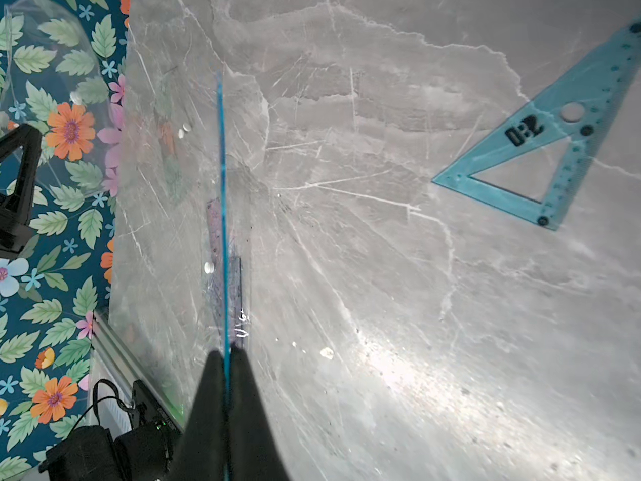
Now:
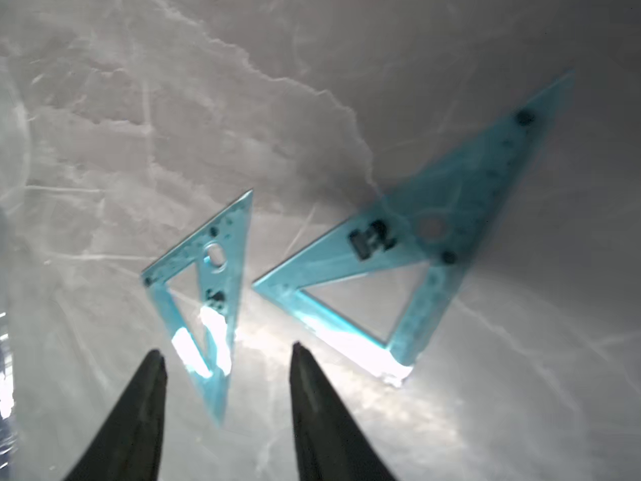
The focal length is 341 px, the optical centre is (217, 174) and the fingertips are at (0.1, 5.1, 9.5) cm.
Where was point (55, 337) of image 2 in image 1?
[283, 244]
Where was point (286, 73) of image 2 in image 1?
[452, 41]
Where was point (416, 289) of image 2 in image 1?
[563, 159]
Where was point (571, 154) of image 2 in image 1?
out of view
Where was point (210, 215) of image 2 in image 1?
[399, 141]
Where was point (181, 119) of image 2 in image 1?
[377, 85]
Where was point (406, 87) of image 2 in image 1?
[542, 30]
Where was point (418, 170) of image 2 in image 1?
[556, 79]
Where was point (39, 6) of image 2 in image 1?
[279, 40]
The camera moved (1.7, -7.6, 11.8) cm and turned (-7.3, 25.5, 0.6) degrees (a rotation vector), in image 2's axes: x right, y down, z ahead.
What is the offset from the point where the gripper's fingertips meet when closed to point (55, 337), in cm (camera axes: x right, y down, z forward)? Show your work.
Match in image 1: (283, 244)
Lens distortion: small
Corrected for the turn = (283, 244) rotated by (7.3, -25.5, -0.6) degrees = (129, 200)
Disparity in y = 200 - 337 = -137 px
Pixels from centre = 200 - 174 = 26 px
Depth = (focal length × move down - pixels from centre × move ahead) / disparity = (341 × (-7.6) - 26 × 11.8) / (-137) = (-2591.6 - 306.8) / (-137) = -2898.4 / (-137) = 21.2 cm
Right of the camera ≈ -10.1 cm
Down from the camera ≈ 9.5 cm
From the fingertips = (right, down, depth) - fingertips = (-10.1, 9.5, 21.2) - (0.1, 5.1, 9.5) = (-10.2, 4.4, 11.7) cm
Would closing now pinch that exact spot? no
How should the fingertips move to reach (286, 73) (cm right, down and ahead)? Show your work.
Match in image 1: (452, 41)
Lens distortion: small, but non-square pixels can throw off triangulation
Depth ≈ 14.1 cm
Right of the camera ≈ 2.8 cm
Down from the camera ≈ -3.9 cm
From the fingertips = (right, down, depth) - fingertips = (2.8, -3.9, 14.1) - (0.1, 5.1, 9.5) = (2.7, -9.0, 4.6) cm
Would closing now pinch that exact spot? no
